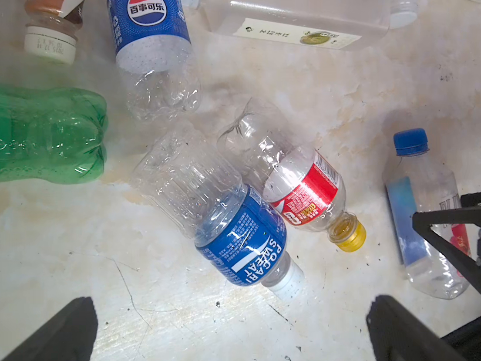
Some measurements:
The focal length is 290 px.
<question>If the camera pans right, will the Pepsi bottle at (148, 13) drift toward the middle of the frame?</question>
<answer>no</answer>
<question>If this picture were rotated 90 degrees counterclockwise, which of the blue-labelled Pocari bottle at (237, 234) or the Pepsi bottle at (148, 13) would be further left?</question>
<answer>the Pepsi bottle</answer>
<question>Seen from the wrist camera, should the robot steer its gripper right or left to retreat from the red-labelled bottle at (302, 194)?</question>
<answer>left</answer>
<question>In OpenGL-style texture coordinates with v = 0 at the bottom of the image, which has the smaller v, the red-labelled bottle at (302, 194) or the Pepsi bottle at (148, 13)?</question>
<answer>the red-labelled bottle</answer>
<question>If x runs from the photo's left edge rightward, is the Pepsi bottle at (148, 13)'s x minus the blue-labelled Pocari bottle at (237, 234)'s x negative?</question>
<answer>yes</answer>
